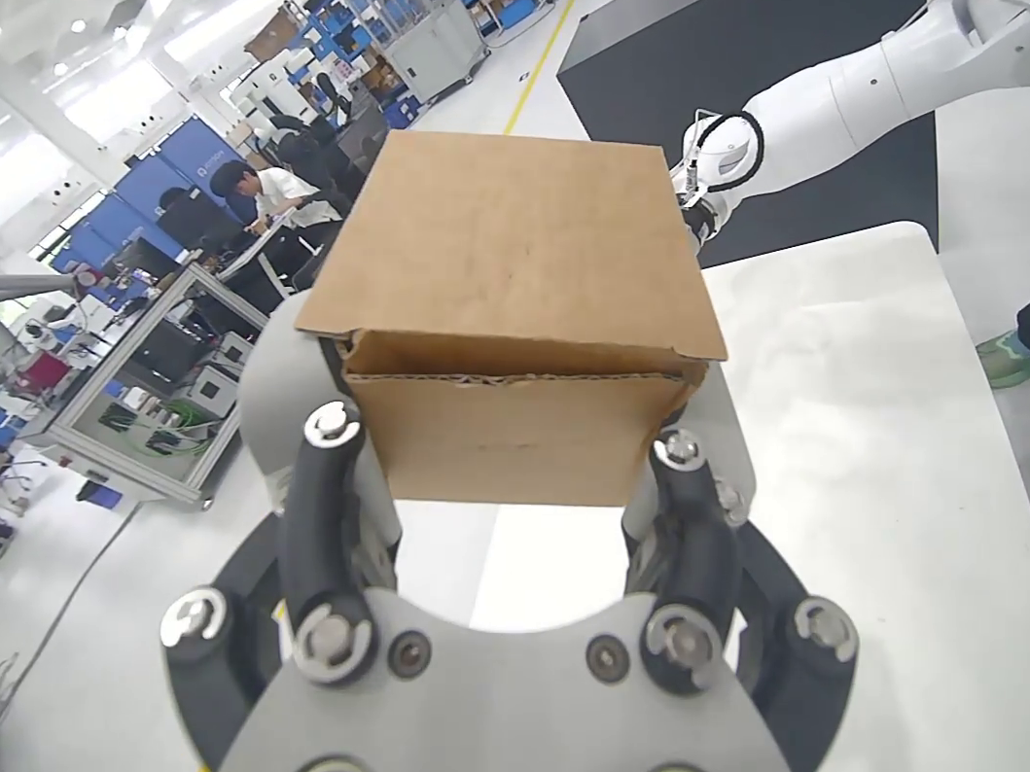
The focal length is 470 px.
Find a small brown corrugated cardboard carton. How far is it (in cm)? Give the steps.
Position in the image: (512, 298)
Endpoints: (302, 309), (719, 328)
Span in pixels = √((719 - 302)² + (328 - 309)²) = 417 px
Actual span ≈ 8.5 cm
Distance from the camera = focal length × actual span / span in pixels = 470 × 8.5 / 417 = 9.6 cm
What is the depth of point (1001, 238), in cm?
115.1
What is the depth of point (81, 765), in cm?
185.3
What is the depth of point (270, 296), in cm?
318.4
